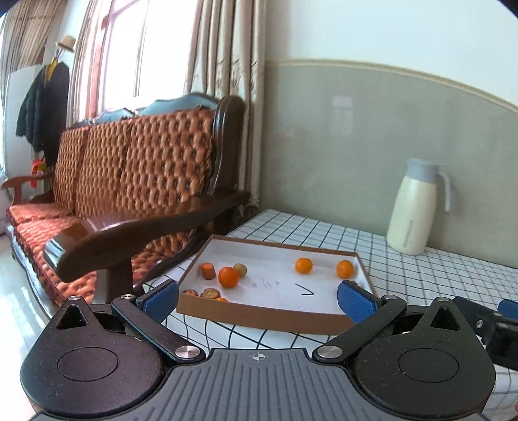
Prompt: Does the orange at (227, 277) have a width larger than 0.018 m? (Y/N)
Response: Y

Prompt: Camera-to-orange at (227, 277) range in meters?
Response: 0.431

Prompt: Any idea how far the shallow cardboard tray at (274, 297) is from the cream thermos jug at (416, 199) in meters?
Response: 0.471

